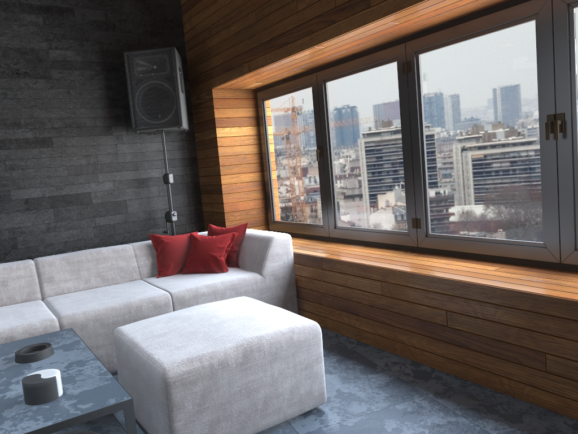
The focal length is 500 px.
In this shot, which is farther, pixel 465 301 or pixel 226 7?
pixel 226 7

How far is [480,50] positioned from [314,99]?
5.11 feet

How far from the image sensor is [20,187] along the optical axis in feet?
13.9

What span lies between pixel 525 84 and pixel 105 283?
3.03 metres

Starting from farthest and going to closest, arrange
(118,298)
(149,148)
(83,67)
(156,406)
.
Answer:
(149,148), (83,67), (118,298), (156,406)

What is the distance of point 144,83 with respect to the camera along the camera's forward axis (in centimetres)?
435

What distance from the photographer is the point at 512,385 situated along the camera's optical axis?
2.39 meters

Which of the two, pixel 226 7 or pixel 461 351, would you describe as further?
pixel 226 7

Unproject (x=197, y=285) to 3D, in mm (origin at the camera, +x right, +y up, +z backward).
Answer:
(-622, -475, -3414)

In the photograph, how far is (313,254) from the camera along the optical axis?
366 cm

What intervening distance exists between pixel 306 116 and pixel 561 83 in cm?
216

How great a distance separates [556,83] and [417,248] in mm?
1340

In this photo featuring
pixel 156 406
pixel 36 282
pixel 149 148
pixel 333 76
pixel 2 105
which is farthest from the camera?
pixel 149 148

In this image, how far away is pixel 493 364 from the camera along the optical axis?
247cm

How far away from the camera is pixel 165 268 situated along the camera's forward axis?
12.5 ft

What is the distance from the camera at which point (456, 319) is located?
2.62 metres

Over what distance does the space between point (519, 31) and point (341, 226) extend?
1928mm

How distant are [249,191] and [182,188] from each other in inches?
27.6

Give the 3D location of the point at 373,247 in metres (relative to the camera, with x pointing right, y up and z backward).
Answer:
(0.63, -0.24, -3.72)

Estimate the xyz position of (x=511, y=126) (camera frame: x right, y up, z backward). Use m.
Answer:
(1.21, 0.49, -2.73)

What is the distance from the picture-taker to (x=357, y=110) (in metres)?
3.73

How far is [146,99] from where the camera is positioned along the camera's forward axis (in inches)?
172

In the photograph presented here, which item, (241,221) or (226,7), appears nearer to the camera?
(226,7)
